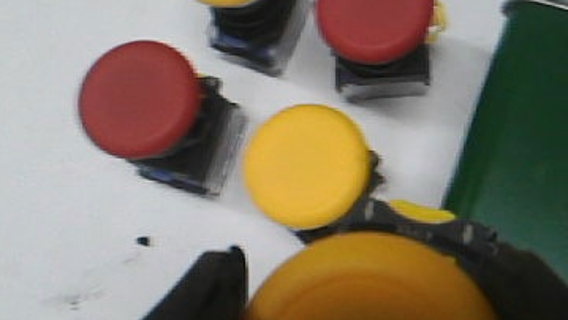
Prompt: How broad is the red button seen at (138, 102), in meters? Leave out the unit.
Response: 0.038

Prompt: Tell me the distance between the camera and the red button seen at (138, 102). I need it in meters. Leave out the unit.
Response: 0.241

